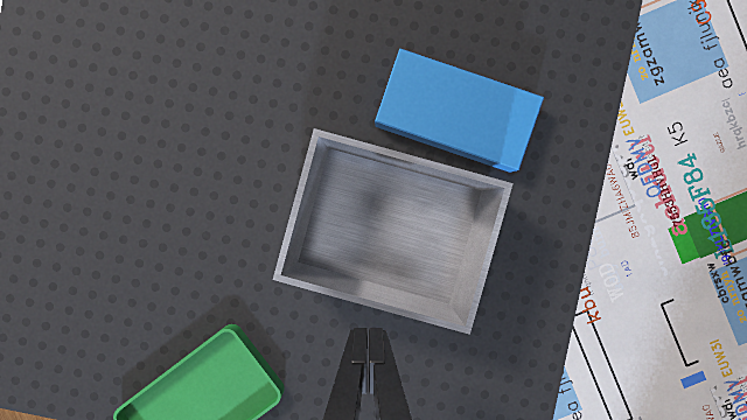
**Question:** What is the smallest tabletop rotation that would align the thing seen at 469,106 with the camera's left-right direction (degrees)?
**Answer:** 19°.

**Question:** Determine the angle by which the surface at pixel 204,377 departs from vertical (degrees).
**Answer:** 90°.

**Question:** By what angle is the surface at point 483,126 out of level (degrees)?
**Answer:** 0°.

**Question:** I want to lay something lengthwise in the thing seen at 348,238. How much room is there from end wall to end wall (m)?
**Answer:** 0.105 meters.

